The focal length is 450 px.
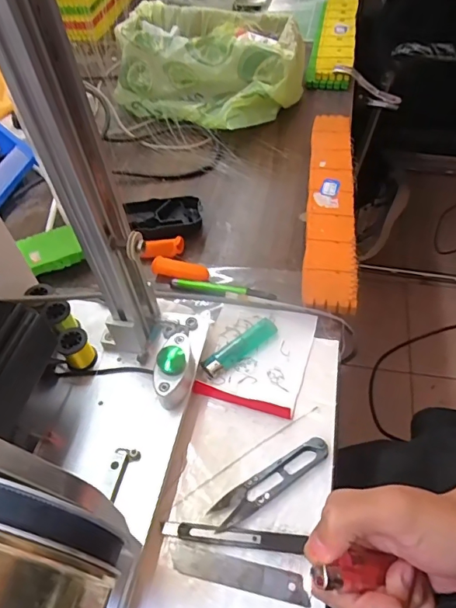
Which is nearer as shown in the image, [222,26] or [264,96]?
[264,96]

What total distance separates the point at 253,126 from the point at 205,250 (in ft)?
0.757

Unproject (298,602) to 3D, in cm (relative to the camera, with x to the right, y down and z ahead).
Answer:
(4.7, 19.7, 30.6)

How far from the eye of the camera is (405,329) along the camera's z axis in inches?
48.20

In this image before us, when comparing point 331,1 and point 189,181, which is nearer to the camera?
point 189,181

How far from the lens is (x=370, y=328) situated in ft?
3.987

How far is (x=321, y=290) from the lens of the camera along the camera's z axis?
1.495 ft

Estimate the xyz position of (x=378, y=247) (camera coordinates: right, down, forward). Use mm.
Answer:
(441, -167, 1318)

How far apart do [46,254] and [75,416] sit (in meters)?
0.198

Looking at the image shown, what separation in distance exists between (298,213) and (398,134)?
1.996 feet

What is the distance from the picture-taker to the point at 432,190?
1.446 metres

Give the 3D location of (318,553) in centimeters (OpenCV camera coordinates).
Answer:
(4.7, 13.1, 24.2)

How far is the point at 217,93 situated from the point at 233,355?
1.439 ft

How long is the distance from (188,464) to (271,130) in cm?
48.2

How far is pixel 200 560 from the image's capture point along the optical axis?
0.326 m

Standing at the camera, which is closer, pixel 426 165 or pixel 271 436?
pixel 271 436

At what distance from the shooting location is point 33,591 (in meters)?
0.171

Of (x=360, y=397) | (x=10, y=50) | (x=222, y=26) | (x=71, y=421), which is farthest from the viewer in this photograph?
(x=360, y=397)

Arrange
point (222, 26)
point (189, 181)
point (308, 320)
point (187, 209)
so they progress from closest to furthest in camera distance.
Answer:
point (308, 320) < point (187, 209) < point (189, 181) < point (222, 26)

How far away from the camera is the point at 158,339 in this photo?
1.372ft

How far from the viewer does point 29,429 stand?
371 mm

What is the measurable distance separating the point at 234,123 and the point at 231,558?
524 mm

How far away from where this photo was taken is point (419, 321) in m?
1.234
